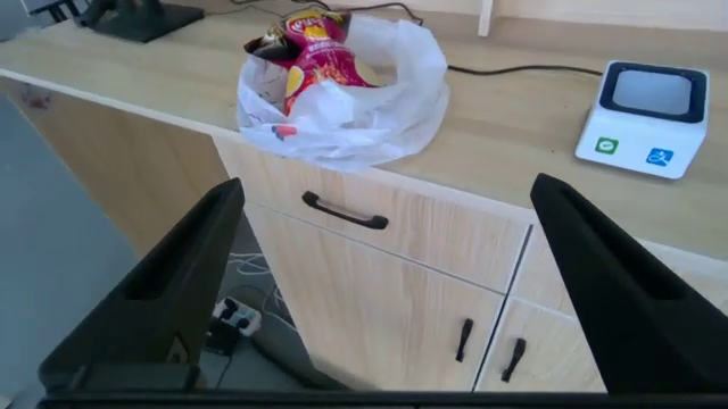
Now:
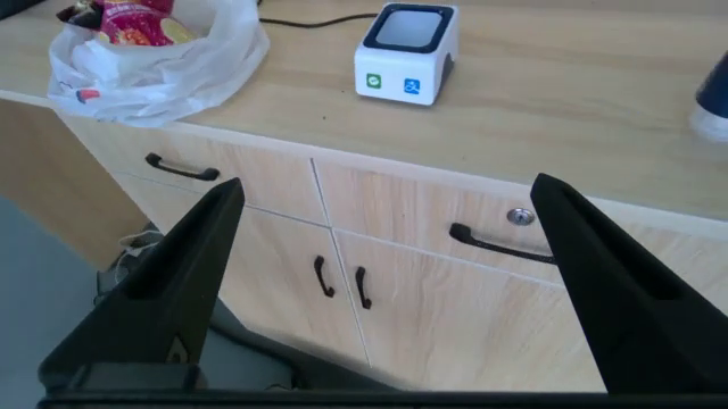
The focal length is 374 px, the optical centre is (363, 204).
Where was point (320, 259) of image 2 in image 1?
[469, 322]
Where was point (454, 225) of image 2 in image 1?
hidden
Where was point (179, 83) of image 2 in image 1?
[392, 129]
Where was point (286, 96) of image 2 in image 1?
[484, 149]
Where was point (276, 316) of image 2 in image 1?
[366, 363]
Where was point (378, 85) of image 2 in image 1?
[610, 151]
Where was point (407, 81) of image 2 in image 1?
[655, 150]
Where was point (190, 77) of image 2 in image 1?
[398, 123]
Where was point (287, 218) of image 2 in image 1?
[451, 277]
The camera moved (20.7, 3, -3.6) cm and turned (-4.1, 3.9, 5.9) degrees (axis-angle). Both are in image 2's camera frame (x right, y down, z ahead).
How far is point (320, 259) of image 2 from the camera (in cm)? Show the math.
Same point in image 1: (469, 322)
Lens distortion: small
Without the rotation = (469, 322) rotated by (4.1, -3.9, -5.9) degrees = (450, 282)
Parallax in x = 450 - 320 = 130 px
Pixels from centre = 450 - 363 = 87 px
Depth = (focal length · move right - pixels from centre · move ahead) / parallax = (374 · 20.7 - 87 · (-3.6)) / 130 = (7741.8 - (-313.2)) / 130 = 8055 / 130 = 62.0 cm
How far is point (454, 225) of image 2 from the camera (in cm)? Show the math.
Same point in image 1: hidden, so can't triangulate
Estimated depth ≈ 41.9 cm
